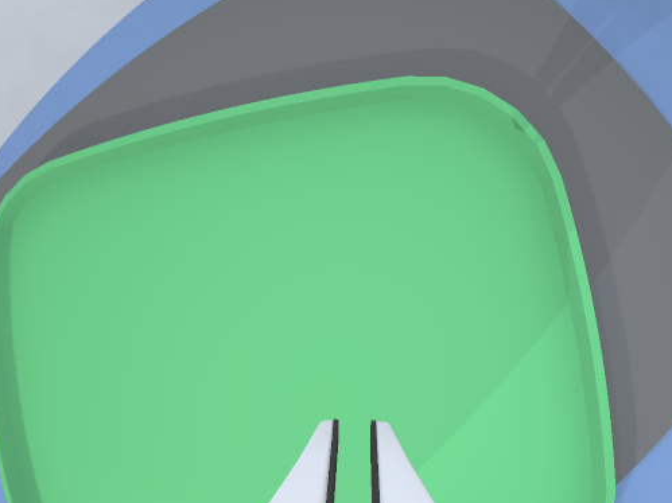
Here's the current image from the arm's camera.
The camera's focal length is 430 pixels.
> Depth of the tray seen at <288, 319> from the viewer? (Unit: metres) No need to be exact. Tell me briefly.
0.18 meters or so.
> Tell me how far into the scene the spot at <237, 231> sits, measured from the camera. (Unit: metres) No need to be exact. Answer in a sentence.
It's about 0.19 meters away.
> Work out how far the spot at <259, 482> is from the camera's viewpoint. (Unit: metres) No need to be exact. Tell me briefly.
0.17 meters, roughly.
> Would you say the spot at <591, 418> lies more than 0.09 meters from where the camera is? Yes or no?
yes
> Say the depth of the spot at <451, 330>. (Unit: metres) No need to be exact. Answer in a sentence.
I'd say 0.18 meters.
> In this photo, does the spot at <22, 331> lie less than 0.3 meters from the point the shot was taken from? Yes or no?
yes
> In this picture, how far from the camera is the spot at <422, 202>? (Unit: metres) No need to be exact. Answer in a sentence.
It's about 0.19 meters away.
> what is distance between the tray seen at <288, 319> and the spot at <237, 231>
(Unit: metres) No need to be exact. Tell me briefly.
Estimated: 0.05 meters.
